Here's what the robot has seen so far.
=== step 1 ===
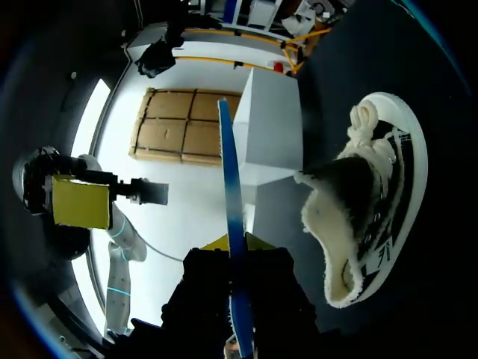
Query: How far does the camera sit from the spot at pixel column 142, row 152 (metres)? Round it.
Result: 1.3
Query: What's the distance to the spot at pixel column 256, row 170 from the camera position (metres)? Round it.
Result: 0.4
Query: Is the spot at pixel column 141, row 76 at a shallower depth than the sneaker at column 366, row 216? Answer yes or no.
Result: No.
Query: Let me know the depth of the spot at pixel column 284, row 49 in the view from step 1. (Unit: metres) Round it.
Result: 1.4
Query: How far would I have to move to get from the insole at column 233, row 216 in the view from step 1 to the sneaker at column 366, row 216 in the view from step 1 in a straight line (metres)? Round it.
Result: 0.1
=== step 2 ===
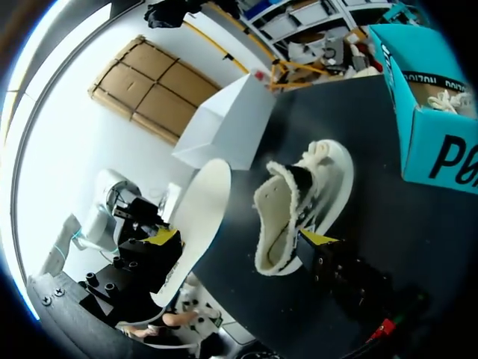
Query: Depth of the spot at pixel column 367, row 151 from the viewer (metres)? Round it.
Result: 0.2
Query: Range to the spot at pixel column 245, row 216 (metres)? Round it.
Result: 0.4
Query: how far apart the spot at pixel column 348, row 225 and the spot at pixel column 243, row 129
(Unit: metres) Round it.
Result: 0.3
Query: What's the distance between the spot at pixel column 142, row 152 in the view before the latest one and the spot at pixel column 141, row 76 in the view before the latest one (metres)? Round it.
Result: 1.2
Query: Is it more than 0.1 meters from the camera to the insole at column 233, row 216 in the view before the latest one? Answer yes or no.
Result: No.
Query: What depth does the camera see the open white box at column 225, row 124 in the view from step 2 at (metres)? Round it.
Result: 0.4
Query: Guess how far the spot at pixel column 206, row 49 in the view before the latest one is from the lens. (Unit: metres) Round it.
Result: 1.5
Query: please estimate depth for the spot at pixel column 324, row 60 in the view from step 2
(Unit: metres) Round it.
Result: 1.1
